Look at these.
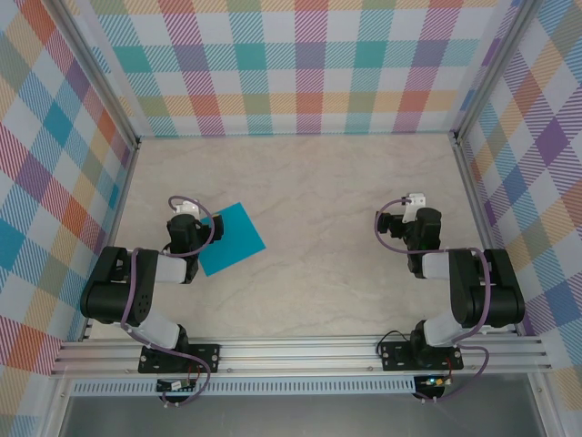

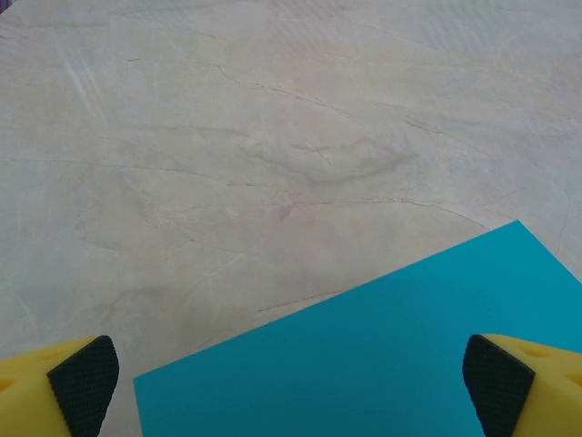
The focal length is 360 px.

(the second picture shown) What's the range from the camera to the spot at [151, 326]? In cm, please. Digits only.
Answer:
14.6
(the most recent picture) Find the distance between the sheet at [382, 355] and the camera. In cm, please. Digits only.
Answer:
14.0
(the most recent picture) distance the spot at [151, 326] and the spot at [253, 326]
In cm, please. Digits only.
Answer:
4.2
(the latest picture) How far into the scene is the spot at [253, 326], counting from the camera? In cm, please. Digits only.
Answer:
14.6
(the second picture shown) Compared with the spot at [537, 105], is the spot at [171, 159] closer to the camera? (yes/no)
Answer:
Yes
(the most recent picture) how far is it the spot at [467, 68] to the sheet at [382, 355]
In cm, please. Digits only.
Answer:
22.2
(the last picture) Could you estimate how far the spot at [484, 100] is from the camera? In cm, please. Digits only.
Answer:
23.6
